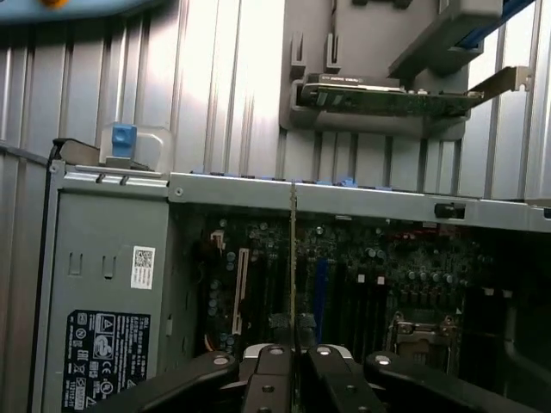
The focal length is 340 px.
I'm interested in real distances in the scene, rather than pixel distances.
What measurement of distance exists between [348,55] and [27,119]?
35.2 centimetres

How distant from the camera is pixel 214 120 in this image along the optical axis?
36.7cm

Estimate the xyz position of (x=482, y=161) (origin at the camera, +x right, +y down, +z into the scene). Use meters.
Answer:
(0.237, -0.056, 0.383)

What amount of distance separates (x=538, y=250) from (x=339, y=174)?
210 mm

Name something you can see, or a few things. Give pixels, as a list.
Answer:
- ram [294, 259]

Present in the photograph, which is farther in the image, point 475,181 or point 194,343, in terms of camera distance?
point 475,181

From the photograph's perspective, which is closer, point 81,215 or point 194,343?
point 81,215

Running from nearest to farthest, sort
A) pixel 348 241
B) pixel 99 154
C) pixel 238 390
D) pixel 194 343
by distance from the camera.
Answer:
pixel 238 390 < pixel 99 154 < pixel 194 343 < pixel 348 241

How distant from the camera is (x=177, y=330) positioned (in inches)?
10.43

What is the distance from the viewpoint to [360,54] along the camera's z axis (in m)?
0.367

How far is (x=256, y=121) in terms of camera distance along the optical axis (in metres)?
0.370

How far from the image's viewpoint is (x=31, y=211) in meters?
0.359

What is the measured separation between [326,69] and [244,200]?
0.708ft

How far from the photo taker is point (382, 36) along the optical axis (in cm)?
36.8

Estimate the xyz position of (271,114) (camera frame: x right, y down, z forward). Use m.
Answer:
(-0.003, -0.105, 0.370)

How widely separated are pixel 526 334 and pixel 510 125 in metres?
0.229

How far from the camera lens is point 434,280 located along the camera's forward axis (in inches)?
13.98

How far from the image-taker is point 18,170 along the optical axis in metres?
0.360
